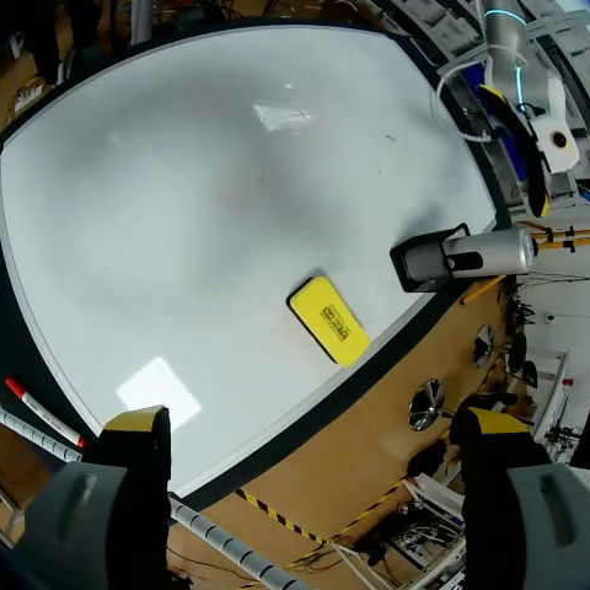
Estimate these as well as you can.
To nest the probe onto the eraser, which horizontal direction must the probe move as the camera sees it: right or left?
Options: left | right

left

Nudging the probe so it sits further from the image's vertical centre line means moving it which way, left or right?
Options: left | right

right

